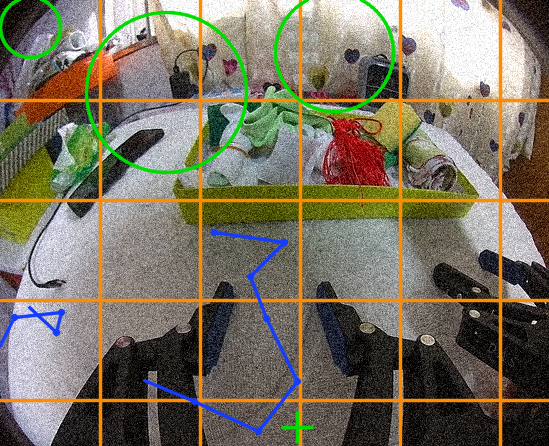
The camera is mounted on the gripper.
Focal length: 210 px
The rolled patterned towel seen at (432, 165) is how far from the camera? roughly 14.5 cm
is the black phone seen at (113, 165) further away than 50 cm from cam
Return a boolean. false
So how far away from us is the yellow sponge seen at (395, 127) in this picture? roughly 18.0 cm
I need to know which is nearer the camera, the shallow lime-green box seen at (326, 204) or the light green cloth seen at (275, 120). the shallow lime-green box
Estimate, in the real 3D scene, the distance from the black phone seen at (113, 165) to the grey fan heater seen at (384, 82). roughly 50.1 cm
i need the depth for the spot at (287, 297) roughly 12.3 cm
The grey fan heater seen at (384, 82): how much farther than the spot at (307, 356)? roughly 20.9 cm
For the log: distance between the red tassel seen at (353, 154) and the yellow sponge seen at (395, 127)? roughly 8.7 cm
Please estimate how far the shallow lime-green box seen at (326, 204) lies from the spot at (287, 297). roughly 6.8 cm
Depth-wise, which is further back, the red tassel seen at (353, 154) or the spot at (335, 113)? the spot at (335, 113)
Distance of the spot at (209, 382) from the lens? roughly 9.0 cm
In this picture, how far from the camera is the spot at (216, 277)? roughly 13.2 cm
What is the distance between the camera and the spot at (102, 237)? roughly 15.1 cm
